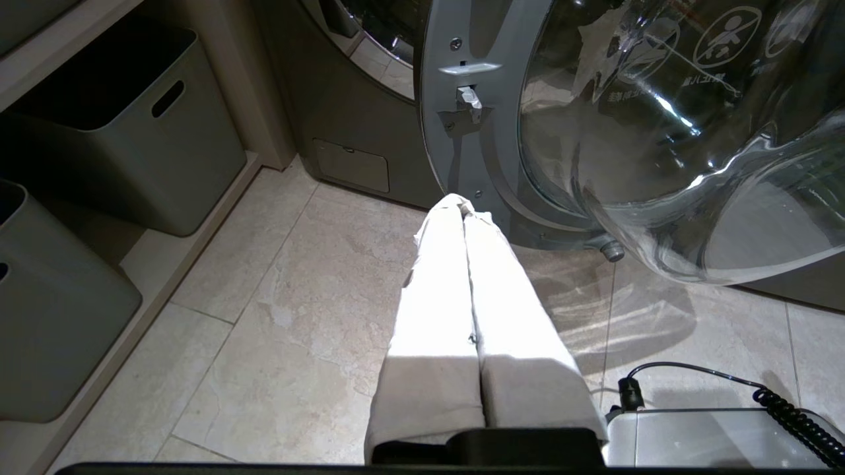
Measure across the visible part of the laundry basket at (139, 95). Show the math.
Actual span ≈ 38.2 cm
Edges: (99, 209), (165, 26)
Apparent span = sqrt((165 - 99)^2 + (209 - 26)^2) = 195 px
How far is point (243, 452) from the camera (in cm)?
72.4
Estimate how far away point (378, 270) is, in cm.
91.4
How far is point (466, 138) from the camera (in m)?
0.349
